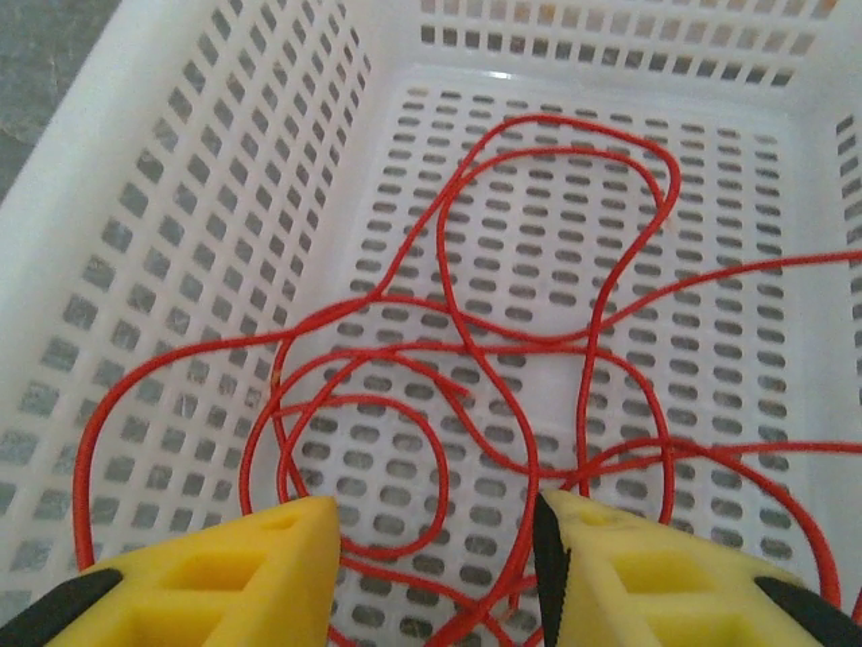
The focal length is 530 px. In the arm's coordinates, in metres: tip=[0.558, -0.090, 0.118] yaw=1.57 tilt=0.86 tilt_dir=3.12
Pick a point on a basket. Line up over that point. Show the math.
Basket: at (237, 161)
Spot straight below the gripper: (429, 536)
Gap right in the image: about -0.060 m
Gap up in the image: about 0.109 m
Image right, in the arm's axes = (cos(yaw), sin(yaw)) = (cos(1.57), sin(1.57)) = (0.001, 1.000)
Image up, in the arm's axes = (-sin(yaw), cos(yaw)) = (-1.000, 0.001)
Move = gap right * image right + gap up * image up = -0.060 * (0.001, 1.000) + 0.109 * (-1.000, 0.001) = (-0.109, -0.060) m
New position = tip + move = (0.558, -0.090) + (-0.109, -0.060) = (0.449, -0.150) m
Distance to move = sqrt((-0.109)^2 + (-0.060)^2) = 0.124 m
Lined up before the move (within 0.02 m)? 0.124 >= 0.02, so no
